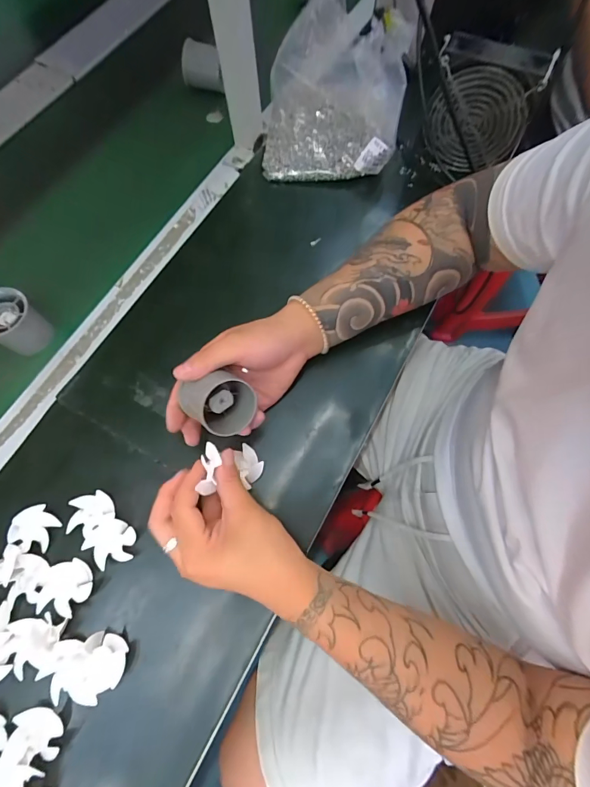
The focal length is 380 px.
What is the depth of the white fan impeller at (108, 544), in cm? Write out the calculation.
Opposite edges: (82, 543), (134, 543)
Real size: about 4.7 cm
Apparent size = 134 - 82 = 52 px
Depth = focal length * real size / apparent size = 380 * 4.7 / 52 = 34.3 cm
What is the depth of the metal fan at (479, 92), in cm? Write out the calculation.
Opposite edges: (457, 32), (457, 179)
Real size: about 17.9 cm
Apparent size = 179 - 32 = 147 px
Depth = focal length * real size / apparent size = 380 * 17.9 / 147 = 46.3 cm
